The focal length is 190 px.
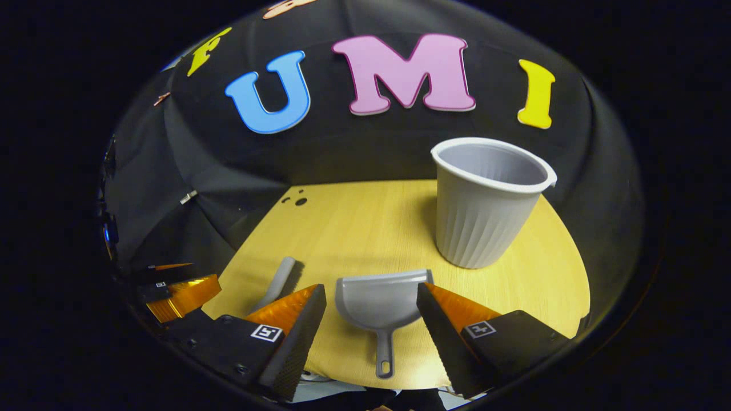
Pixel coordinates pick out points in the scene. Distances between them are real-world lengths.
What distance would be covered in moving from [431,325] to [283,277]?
14.75 inches

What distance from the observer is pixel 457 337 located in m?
0.06

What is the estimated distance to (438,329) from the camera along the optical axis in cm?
8.6

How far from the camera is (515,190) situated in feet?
0.58

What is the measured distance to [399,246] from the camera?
478 mm

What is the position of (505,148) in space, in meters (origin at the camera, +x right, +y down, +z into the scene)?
(0.311, -0.158, 0.301)

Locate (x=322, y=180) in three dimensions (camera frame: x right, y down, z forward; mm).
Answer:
(-178, -135, 714)

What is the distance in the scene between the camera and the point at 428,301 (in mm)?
113

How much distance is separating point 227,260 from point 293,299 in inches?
35.57

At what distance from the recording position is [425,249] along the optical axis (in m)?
0.45

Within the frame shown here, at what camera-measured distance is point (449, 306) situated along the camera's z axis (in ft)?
0.31

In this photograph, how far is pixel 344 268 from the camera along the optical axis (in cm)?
44.8
